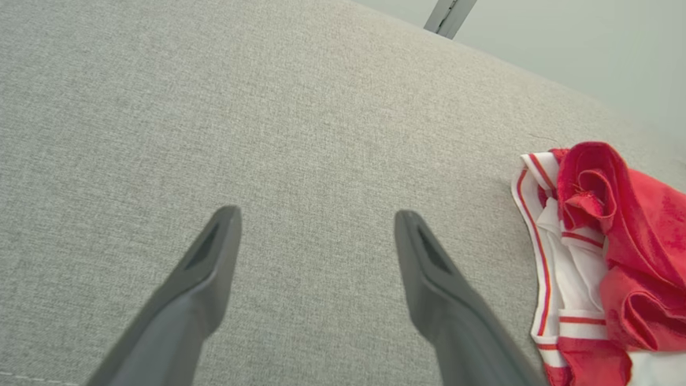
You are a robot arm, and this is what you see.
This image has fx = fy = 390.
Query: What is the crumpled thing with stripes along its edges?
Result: A piece of fabric, likely clothing
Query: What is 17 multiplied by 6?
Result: 102
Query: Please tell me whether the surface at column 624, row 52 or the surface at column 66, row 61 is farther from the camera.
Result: the surface at column 624, row 52
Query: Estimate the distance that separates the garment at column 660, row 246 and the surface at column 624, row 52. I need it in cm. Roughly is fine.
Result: about 89 centimetres
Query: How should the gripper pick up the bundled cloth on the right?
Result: Pinch a raised fold gently and lift slowly so the cloth doesn't snag or slip.
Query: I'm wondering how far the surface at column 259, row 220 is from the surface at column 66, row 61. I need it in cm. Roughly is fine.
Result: about 16 centimetres
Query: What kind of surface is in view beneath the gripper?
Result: It is a grey surface with a woven, fabric-like texture.
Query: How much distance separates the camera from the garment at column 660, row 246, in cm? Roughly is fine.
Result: about 23 centimetres
